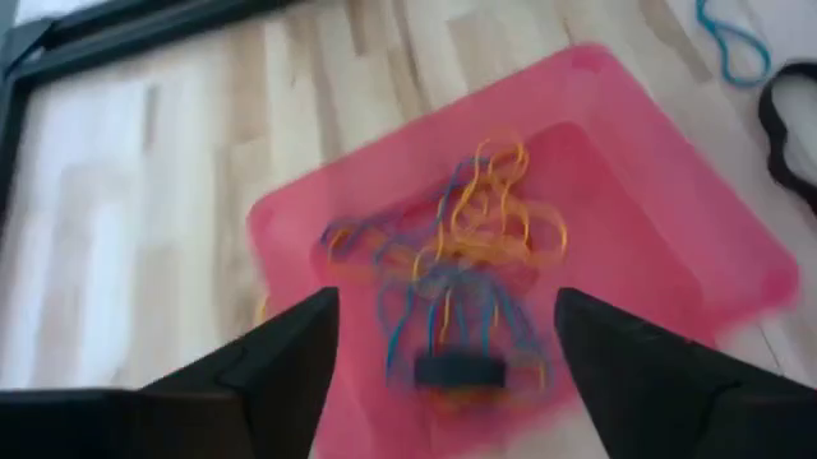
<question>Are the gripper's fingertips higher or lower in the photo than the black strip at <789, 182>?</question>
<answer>lower</answer>
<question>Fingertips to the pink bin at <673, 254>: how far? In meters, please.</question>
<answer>roughly 0.227 m</answer>
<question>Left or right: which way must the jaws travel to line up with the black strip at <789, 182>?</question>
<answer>right</answer>
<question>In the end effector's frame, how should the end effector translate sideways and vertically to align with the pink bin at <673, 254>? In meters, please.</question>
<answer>0.161 m right / 0.050 m down</answer>
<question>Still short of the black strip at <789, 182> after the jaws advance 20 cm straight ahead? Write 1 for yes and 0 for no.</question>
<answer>0</answer>
